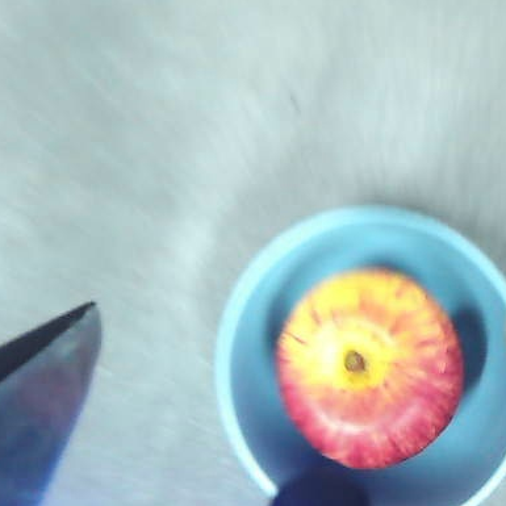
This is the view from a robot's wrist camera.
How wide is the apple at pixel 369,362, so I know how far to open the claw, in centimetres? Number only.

7

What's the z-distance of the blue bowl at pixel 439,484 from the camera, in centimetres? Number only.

23

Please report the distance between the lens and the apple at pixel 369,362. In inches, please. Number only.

9

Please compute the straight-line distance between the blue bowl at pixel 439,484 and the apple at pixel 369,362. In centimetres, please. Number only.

6

